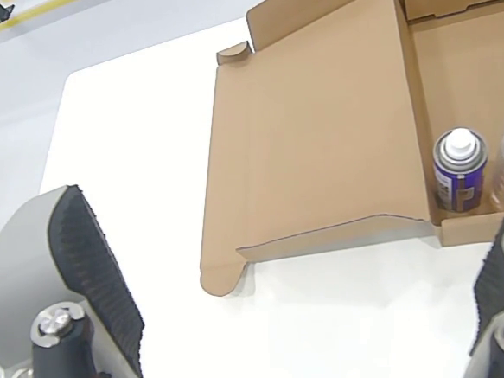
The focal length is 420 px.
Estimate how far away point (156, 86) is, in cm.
63.8
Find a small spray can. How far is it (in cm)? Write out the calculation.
Location: (460, 154)
Edge pixels: (435, 170), (484, 170)
Apparent span = 484 - 435 = 49 px
Real span ≈ 4.1 cm
Distance = focal length × real span / apparent span = 420 × 4.1 / 49 = 35.1 cm
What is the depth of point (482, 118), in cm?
45.4
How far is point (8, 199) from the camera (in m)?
1.829
